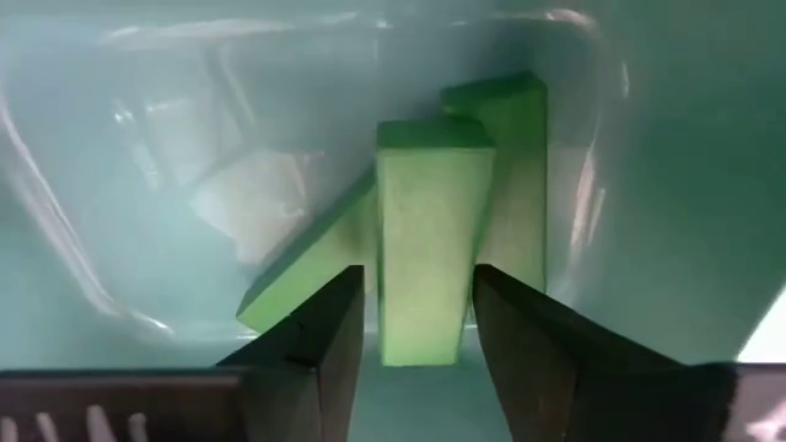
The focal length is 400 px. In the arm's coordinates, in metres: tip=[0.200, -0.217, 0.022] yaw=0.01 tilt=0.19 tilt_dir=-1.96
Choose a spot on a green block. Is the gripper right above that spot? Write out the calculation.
Green block: pixel (423, 246)
Spot straight below the gripper: (429, 288)
Gap right in the picture ≈ -0.003 m
Gap up in the picture ≈ 0.016 m
Picture right, in the arm's axes = (cos(yaw), sin(yaw)) = (cos(0.01), sin(0.01)) = (1.000, 0.010)
Picture up, in the arm's axes = (-sin(yaw), cos(yaw)) = (-0.010, 1.000)
Move = gap right × picture right + gap up × picture up = -0.003 × (1.000, 0.010) + 0.016 × (-0.010, 1.000) = (-0.003, 0.016) m
Goal = tip + move = (0.200, -0.217) + (-0.003, 0.016) = (0.197, -0.201) m
Length of the move = √((-0.003)² + 0.016²) = 0.016 m
Lined up (within 0.02 m)? 0.016 < 0.02, so yes
